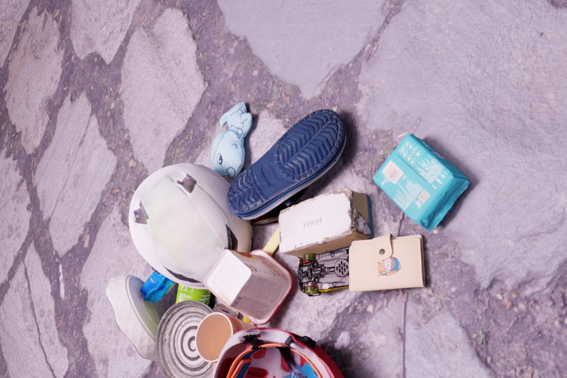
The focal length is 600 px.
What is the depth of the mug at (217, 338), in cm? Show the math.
Endpoints: (200, 357), (241, 320)
Actual size ≈ 9.6 cm
Size in the image = √((241 - 200)² + (357 - 320)²) = 55 px
Depth = focal length · actual size / size in the image = 600 · 9.6 / 55 = 104.7 cm
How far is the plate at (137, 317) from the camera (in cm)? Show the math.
Endpoints: (106, 287), (157, 357)
Actual size ≈ 18.2 cm
Size in the image = √((157 - 106)² + (357 - 287)²) = 87 px
Depth = focal length · actual size / size in the image = 600 · 18.2 / 87 = 125.5 cm
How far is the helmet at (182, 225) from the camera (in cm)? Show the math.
Endpoints: (145, 178), (215, 264)
Actual size ≈ 20.9 cm
Size in the image = √((215 - 145)² + (264 - 178)²) = 111 px
Depth = focal length · actual size / size in the image = 600 · 20.9 / 111 = 113.0 cm
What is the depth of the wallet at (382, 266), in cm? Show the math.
Endpoints: (348, 263), (424, 263)
Actual size ≈ 11.5 cm
Size in the image = 424 - 348 = 76 px
Depth = focal length · actual size / size in the image = 600 · 11.5 / 76 = 90.8 cm
